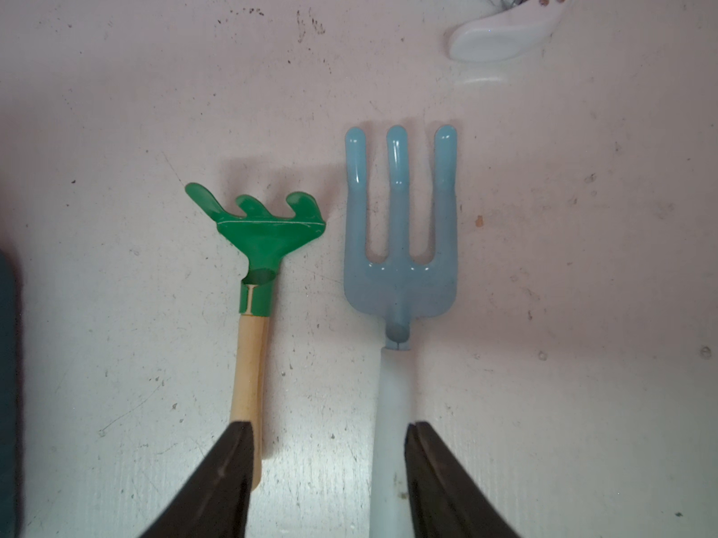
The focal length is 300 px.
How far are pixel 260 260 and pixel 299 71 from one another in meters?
0.123

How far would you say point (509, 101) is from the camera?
19.0 centimetres

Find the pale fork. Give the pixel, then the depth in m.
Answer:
(399, 279), 0.175 m

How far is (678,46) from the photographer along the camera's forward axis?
18.8 cm

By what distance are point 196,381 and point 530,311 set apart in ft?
0.675

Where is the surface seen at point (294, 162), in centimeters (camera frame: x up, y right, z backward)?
(6.5, -4.3, -19.5)

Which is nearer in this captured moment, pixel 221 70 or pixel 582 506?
pixel 582 506

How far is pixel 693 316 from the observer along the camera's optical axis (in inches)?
6.84

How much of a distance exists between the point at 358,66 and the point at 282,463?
0.783ft

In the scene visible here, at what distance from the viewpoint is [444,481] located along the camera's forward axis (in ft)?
0.230

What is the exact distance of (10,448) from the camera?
0.603ft

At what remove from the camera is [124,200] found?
20.0 centimetres

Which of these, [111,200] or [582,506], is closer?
[582,506]

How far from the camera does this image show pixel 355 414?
0.179 meters

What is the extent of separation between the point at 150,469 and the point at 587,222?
298 millimetres

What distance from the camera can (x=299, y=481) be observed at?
0.580 feet

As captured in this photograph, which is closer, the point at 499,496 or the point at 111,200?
the point at 499,496

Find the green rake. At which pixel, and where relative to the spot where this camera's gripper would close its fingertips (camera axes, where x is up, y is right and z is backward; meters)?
(265, 237), offset (0.069, -0.052, -0.087)

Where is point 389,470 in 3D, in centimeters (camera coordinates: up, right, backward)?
(-9.6, 1.5, -15.6)
